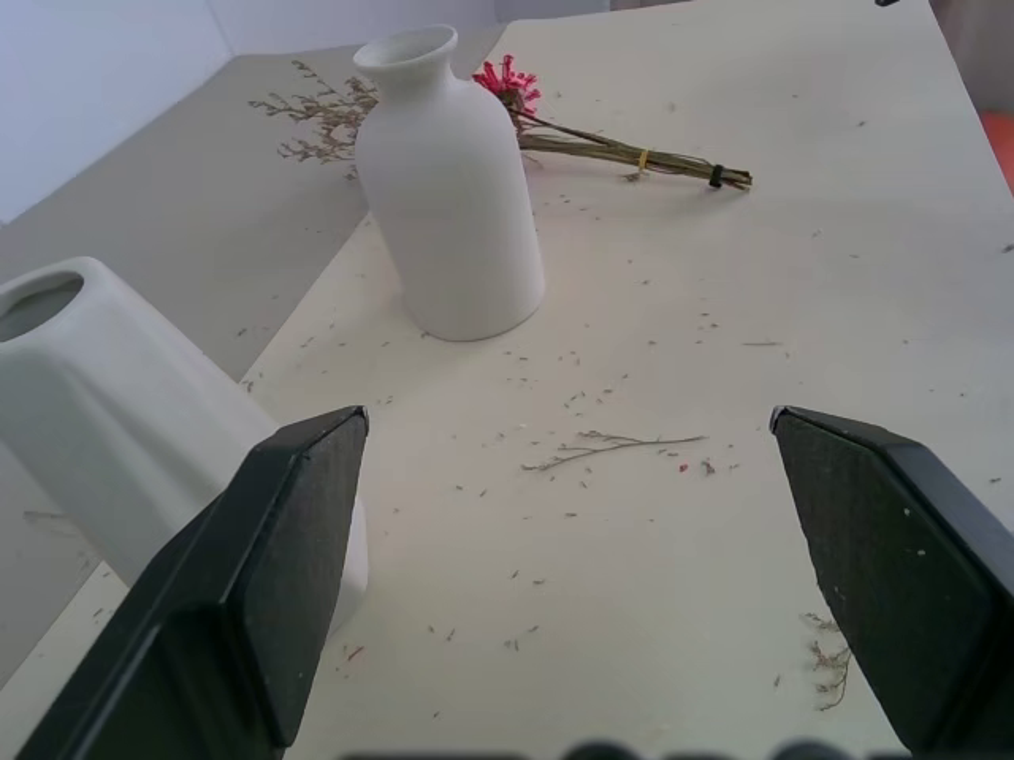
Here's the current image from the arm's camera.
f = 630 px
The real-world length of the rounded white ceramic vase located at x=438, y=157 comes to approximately 14.1 cm.
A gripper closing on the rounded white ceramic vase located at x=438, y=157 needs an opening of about 7.1 cm.
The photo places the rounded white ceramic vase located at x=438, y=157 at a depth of 25.8 cm.
